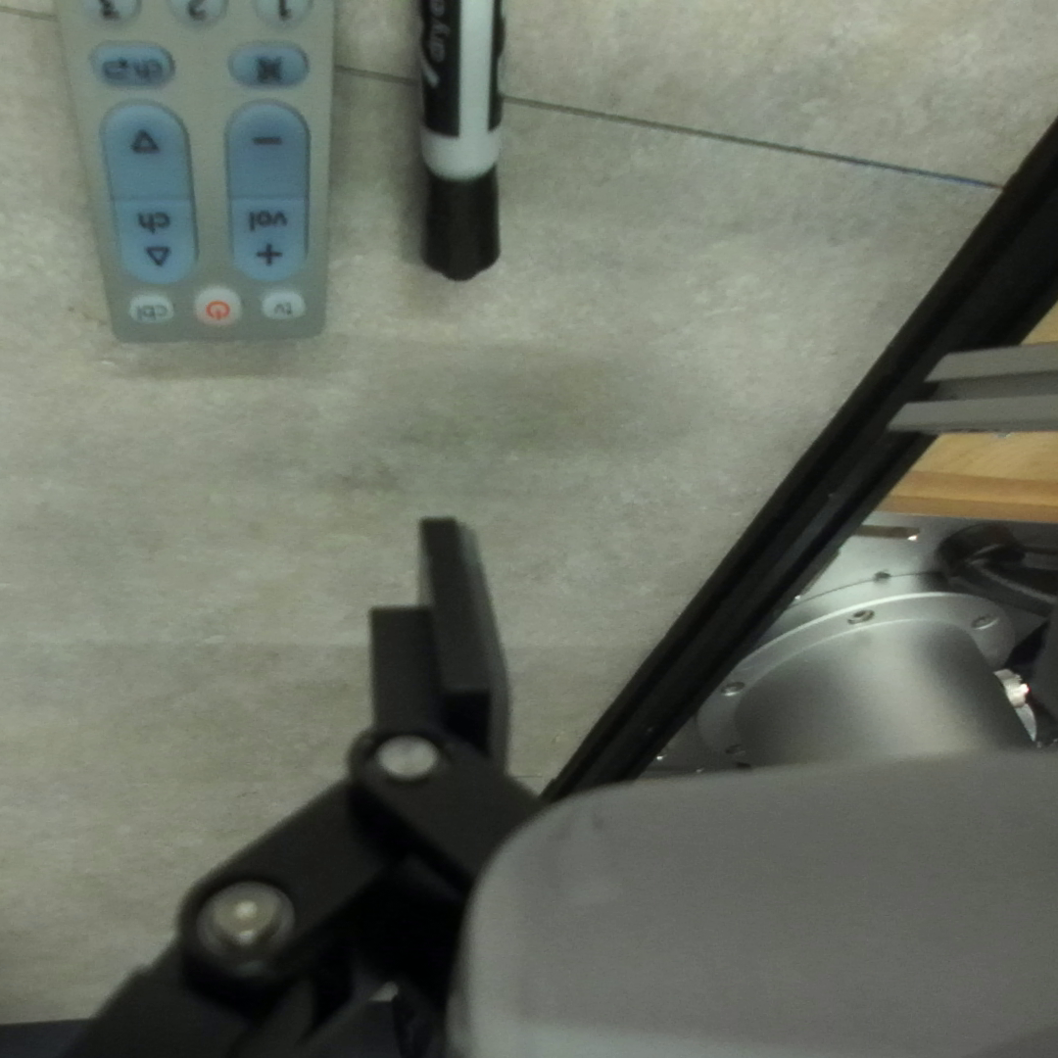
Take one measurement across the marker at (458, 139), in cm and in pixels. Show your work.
True size ≈ 1.5 cm
Edge pixels: (421, 140), (499, 139)
Size in pixels = √((499 - 421)² + (140 - 139)²) = 78 px
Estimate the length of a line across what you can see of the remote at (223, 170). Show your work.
True size ≈ 4.6 cm
Edge pixels: (85, 170), (328, 170)
Size in pixels = 328 - 85 = 243 px
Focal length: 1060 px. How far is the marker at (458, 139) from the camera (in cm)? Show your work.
Distance from the camera = focal length · true size / size in pixels = 1060 · 1.5 / 78 = 20.4 cm
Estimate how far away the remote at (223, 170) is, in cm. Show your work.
Distance from the camera = focal length · true size / size in pixels = 1060 · 4.6 / 243 = 20.1 cm
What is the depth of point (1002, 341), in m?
0.266
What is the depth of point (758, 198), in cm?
24.8
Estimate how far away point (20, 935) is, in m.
0.537
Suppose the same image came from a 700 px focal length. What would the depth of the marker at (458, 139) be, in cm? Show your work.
Distance from the camera = focal length · true size / size in pixels = 700 · 1.5 / 78 = 13.5 cm
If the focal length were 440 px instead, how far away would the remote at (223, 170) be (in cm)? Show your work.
Distance from the camera = focal length · true size / size in pixels = 440 · 4.6 / 243 = 8.3 cm
